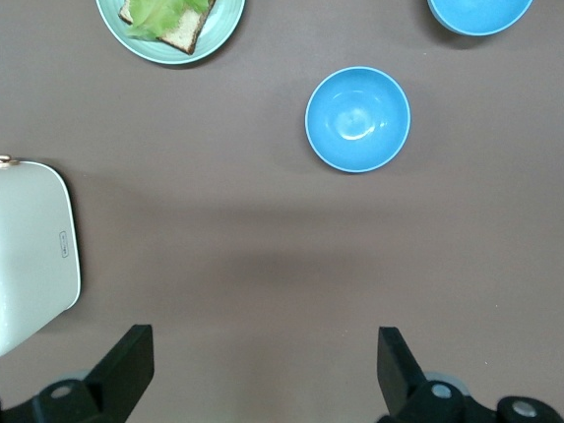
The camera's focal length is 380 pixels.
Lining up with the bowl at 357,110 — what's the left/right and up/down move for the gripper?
10.0 centimetres right, then 14.1 centimetres up.
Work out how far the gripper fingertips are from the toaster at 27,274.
About 42.8 centimetres.
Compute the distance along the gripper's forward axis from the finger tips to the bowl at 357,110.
About 37.2 centimetres.
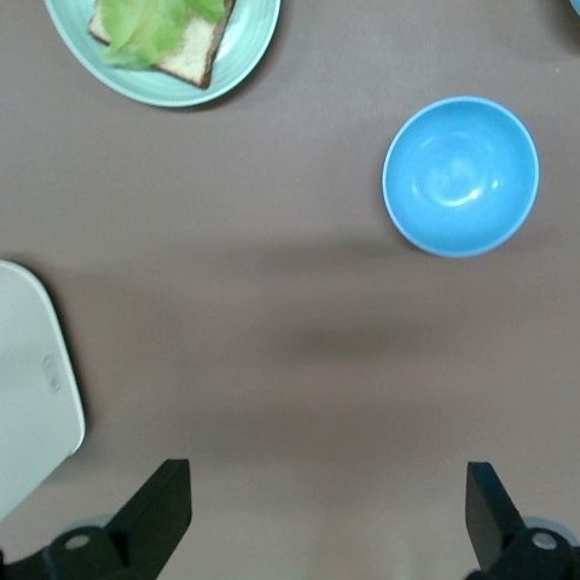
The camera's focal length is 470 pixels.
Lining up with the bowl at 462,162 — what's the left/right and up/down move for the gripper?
10.5 centimetres right, then 16.1 centimetres up.
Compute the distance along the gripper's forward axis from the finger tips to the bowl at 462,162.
About 28.7 centimetres.
